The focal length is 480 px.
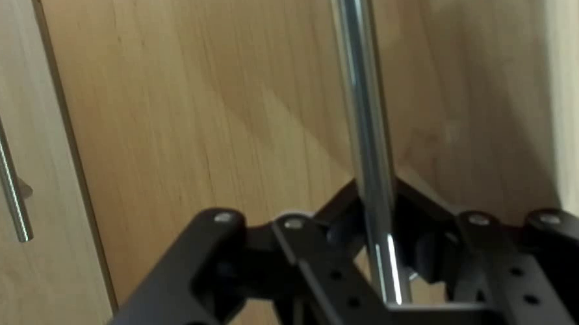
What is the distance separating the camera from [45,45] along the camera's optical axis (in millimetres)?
405

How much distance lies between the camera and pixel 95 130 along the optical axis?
1.395 feet

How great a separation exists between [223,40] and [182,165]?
121 mm

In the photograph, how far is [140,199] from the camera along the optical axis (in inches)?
17.41

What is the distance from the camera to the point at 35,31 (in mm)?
402

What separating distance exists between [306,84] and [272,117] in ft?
0.14

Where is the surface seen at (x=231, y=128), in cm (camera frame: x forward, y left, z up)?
(44.2, 5.4, 3.2)

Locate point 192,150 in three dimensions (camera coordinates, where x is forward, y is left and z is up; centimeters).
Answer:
(44.1, 9.0, 1.2)

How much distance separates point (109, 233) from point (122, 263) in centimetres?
3.1

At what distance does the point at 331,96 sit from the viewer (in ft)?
1.45

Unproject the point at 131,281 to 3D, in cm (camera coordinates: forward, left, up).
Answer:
(45.2, 14.9, -11.3)

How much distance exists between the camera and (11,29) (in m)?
0.40

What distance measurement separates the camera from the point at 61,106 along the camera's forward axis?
415 mm

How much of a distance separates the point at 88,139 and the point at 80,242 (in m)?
0.10

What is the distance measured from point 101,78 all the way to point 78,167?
8.2 centimetres

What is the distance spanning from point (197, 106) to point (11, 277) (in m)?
0.23

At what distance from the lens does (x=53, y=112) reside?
0.41 meters

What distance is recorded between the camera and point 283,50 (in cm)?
43.2
